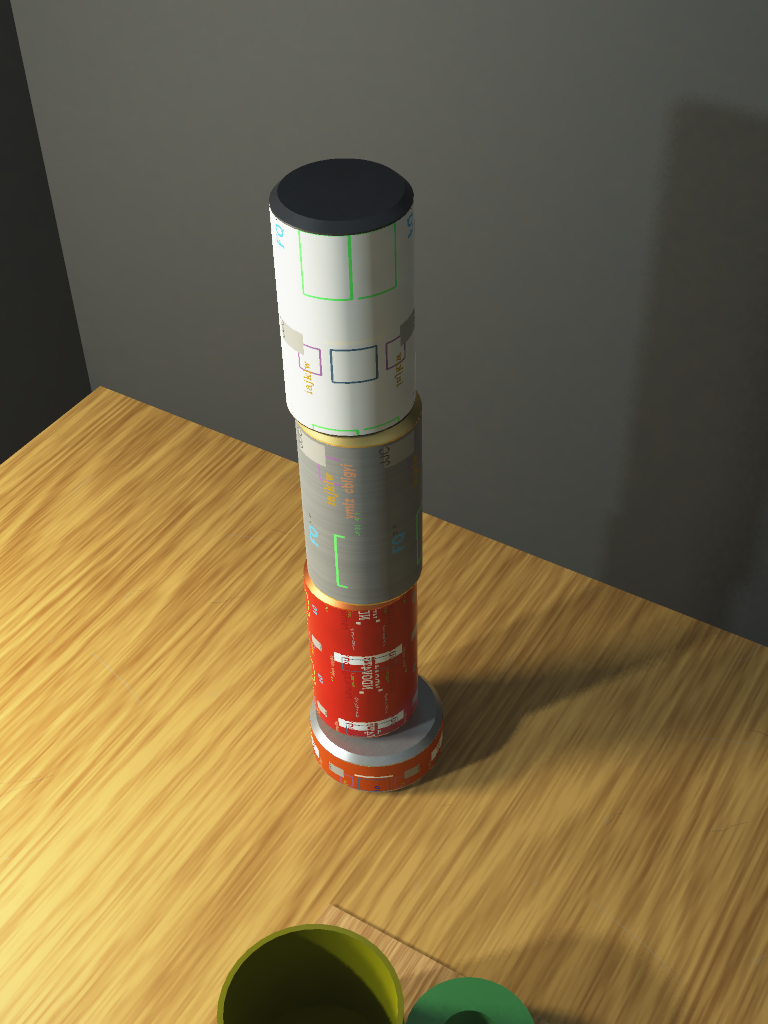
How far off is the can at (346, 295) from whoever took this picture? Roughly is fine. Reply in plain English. About 608 millimeters from the camera.
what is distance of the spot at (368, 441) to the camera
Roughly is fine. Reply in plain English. 671 millimeters, roughly.
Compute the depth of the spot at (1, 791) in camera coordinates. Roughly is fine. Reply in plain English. I'd say 855 millimeters.
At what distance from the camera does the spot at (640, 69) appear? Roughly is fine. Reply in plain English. It's roughly 729 millimeters from the lens.
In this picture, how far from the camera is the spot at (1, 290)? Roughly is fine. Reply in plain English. Maybe 1658 millimeters.
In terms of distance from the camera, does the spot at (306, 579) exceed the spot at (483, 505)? Nope
